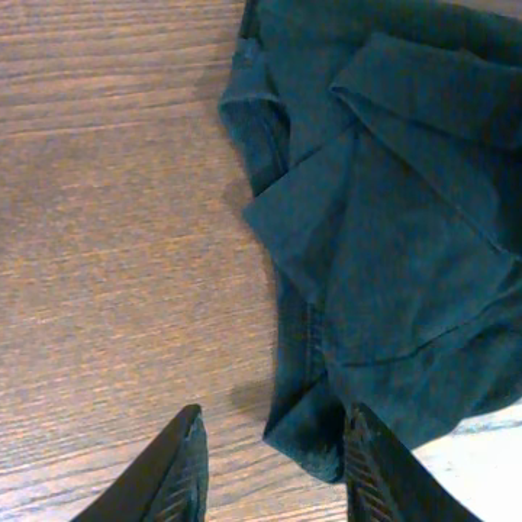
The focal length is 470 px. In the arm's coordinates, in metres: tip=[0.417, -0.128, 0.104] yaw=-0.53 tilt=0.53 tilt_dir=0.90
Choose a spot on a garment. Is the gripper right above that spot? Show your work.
Garment: at (492, 157)
Where the gripper would land: (255, 357)
Offset right in the picture ≈ 0.102 m
Offset up in the picture ≈ 0.089 m
Picture right, in the arm's axes = (cos(yaw), sin(yaw)) = (cos(-0.53), sin(-0.53)) = (0.863, -0.506)
Picture up, in the arm's axes = (-sin(yaw), cos(yaw)) = (0.506, 0.863)
Move = offset right * picture right + offset up * picture up = 0.102 * (0.863, -0.506) + 0.089 * (0.506, 0.863) = (0.133, 0.025) m
Target = tip + move = (0.417, -0.128) + (0.133, 0.025) = (0.550, -0.103) m
Distance to move = sqrt(0.133^2 + 0.025^2) = 0.135 m
Lined up (within 0.02 m)? 0.135 >= 0.02, so no
